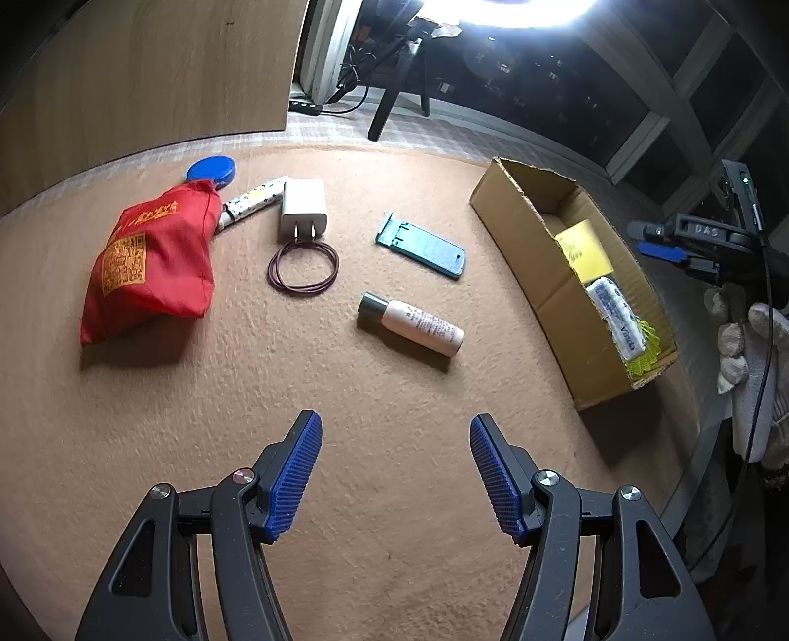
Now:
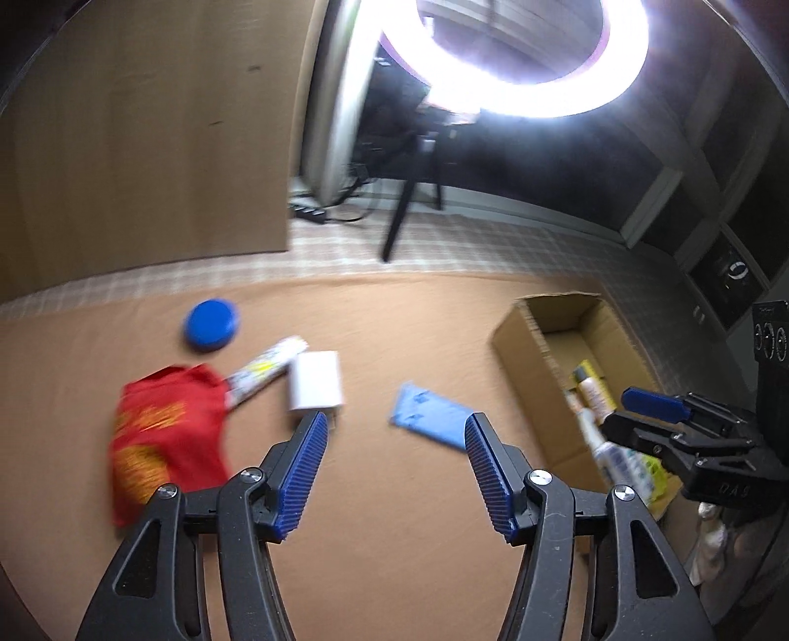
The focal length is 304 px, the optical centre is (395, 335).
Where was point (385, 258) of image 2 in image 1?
[373, 138]
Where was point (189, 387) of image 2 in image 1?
[185, 193]
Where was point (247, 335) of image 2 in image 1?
[242, 180]
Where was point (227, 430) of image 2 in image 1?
[217, 245]
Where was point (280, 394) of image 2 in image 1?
[270, 217]
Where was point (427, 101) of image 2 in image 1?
[417, 16]
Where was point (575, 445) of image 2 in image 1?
[559, 274]
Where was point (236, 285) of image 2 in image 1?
[236, 149]
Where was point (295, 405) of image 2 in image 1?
[284, 212]
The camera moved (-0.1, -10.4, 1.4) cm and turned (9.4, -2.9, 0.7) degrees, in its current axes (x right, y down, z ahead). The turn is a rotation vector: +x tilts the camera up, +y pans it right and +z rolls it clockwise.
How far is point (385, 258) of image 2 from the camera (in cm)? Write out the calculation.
Match in image 1: (373, 138)
Lens distortion: too large to triangulate
Depth ≈ 35.2 cm
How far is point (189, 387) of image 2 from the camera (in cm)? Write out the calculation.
Match in image 1: (185, 193)
Lens distortion: too large to triangulate
Depth ≈ 16.5 cm
